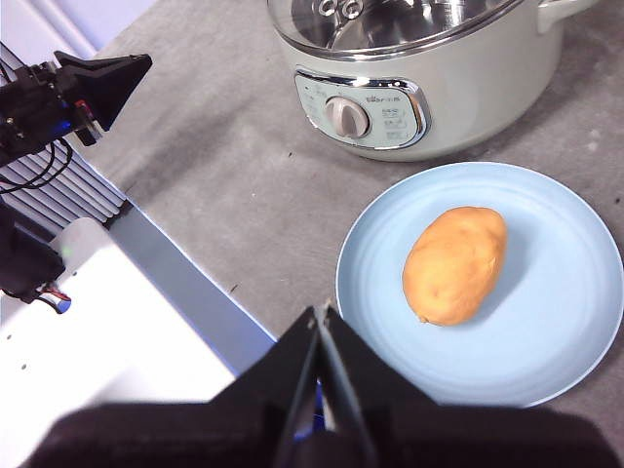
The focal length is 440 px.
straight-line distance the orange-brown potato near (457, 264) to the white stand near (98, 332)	0.352 metres
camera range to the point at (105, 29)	1.314 metres
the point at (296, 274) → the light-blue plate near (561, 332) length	0.212 metres
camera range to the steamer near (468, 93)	0.330 metres
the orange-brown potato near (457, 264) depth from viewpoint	0.294 metres
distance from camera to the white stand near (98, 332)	0.439 metres
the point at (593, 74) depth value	0.403 metres
